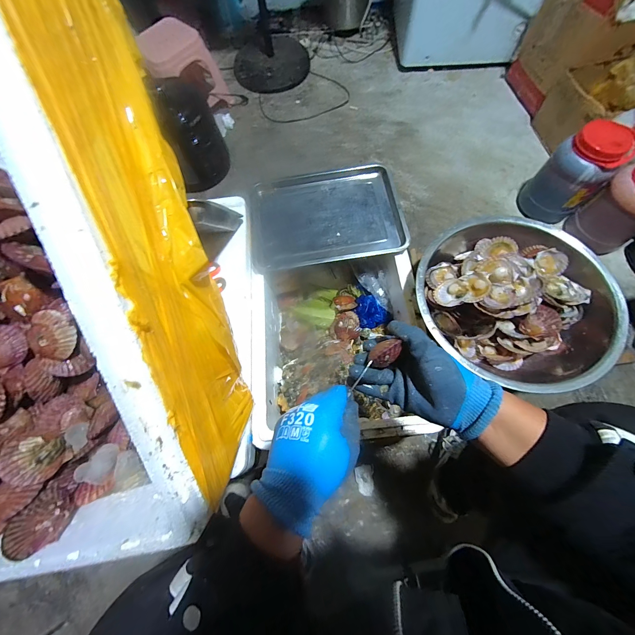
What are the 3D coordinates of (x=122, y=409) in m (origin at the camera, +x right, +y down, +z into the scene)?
(-0.186, 0.088, 0.272)

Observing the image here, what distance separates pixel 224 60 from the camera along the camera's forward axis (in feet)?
4.846

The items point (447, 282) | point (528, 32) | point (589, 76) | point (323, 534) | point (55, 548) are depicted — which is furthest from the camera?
point (528, 32)

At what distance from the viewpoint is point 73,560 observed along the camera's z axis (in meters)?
0.319

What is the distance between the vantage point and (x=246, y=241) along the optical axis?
0.748 m

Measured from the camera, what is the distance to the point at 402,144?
4.020ft

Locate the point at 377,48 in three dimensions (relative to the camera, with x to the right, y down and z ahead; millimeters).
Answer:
(317, -1415, 1500)

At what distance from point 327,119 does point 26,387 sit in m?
1.444

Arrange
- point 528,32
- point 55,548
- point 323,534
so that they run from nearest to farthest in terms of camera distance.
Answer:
1. point 55,548
2. point 323,534
3. point 528,32

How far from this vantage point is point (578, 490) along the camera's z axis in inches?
10.18

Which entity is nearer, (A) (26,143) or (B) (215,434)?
(A) (26,143)

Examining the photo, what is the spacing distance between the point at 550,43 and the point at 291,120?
3.453ft

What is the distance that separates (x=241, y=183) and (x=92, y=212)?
1.043 metres

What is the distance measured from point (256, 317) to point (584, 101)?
131.9 centimetres

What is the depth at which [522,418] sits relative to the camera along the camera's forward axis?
0.301 metres

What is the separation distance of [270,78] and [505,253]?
146.2 cm

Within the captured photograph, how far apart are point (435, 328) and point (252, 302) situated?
0.422m

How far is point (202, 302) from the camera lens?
0.418 m

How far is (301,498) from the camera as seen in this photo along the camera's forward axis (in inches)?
10.44

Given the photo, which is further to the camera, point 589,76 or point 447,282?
point 589,76

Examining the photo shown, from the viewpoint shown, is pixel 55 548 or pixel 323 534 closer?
pixel 55 548

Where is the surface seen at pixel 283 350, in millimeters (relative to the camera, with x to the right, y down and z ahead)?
(-100, 96, 837)

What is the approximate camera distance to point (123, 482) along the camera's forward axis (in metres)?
0.409
